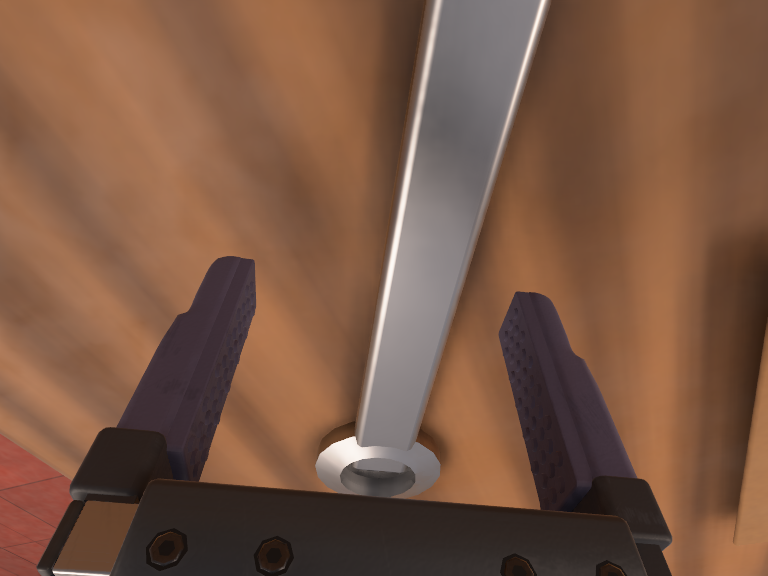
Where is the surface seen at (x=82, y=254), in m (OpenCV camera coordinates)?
(-0.101, -0.011, 0.160)

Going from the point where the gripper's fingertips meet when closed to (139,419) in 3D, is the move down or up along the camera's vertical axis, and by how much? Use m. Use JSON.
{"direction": "down", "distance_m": 0.020}

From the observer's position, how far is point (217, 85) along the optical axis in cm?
12.5

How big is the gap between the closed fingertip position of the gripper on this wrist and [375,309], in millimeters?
34

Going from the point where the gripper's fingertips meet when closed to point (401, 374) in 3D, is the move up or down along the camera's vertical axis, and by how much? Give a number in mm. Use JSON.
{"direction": "down", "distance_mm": 30}

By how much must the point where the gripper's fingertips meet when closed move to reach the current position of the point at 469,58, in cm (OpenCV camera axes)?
(2.0, -5.6, -2.0)

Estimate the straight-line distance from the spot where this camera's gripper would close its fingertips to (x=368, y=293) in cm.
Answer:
3.9

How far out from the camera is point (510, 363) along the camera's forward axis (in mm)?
124

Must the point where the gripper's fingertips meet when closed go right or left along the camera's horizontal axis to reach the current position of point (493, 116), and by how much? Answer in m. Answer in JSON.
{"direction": "right", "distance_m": 0.027}

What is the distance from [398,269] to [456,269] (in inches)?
0.71

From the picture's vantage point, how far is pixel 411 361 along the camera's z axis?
0.176 m

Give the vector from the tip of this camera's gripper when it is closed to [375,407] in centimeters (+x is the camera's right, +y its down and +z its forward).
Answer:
(-0.3, 4.6, 6.3)

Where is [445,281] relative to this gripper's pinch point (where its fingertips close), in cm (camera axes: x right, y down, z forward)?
(2.0, -0.5, 2.2)

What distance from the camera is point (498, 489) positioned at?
25.3cm

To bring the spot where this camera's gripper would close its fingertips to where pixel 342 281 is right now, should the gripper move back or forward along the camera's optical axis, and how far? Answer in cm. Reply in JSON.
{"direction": "forward", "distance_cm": 3.5}

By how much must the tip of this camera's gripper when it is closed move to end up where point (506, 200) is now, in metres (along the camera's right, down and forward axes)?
(0.037, -0.029, 0.014)

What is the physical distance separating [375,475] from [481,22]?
207mm

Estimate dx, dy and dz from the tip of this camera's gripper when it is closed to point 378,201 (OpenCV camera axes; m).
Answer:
(-0.002, -0.029, 0.015)

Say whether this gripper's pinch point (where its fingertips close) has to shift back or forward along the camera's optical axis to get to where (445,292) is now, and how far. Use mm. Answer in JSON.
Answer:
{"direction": "forward", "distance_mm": 25}
